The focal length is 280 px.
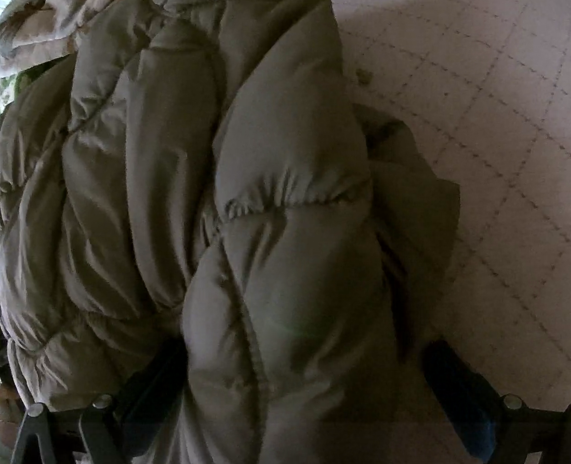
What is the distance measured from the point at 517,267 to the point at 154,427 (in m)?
0.15

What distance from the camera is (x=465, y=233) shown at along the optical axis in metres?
0.10

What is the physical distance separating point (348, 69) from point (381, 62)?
0.02m

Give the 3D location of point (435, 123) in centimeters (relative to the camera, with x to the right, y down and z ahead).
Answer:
(6.9, -5.3, 11.2)

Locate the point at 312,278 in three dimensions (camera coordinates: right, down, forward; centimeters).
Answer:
(0.6, 1.0, 6.1)

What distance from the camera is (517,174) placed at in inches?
3.45

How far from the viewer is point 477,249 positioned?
94 millimetres

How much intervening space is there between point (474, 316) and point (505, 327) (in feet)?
0.05

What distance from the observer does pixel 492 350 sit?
8.1cm

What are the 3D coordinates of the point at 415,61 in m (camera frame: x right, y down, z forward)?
(0.069, -0.097, 0.122)

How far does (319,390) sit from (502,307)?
0.268ft

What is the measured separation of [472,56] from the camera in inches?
4.10

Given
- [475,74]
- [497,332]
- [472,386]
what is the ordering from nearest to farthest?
[472,386]
[497,332]
[475,74]

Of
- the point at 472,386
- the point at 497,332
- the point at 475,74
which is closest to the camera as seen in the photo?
the point at 472,386

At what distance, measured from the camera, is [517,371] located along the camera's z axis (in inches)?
2.86

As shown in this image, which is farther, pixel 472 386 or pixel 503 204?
pixel 503 204

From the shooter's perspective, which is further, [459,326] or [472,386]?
[459,326]

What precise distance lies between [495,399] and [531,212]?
0.08 metres

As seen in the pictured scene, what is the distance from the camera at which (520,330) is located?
0.251 ft

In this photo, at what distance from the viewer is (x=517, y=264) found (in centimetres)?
8.3

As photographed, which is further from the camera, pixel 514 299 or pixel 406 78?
pixel 406 78

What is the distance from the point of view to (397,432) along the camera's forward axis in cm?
9.0

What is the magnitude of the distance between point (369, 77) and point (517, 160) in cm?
9.0
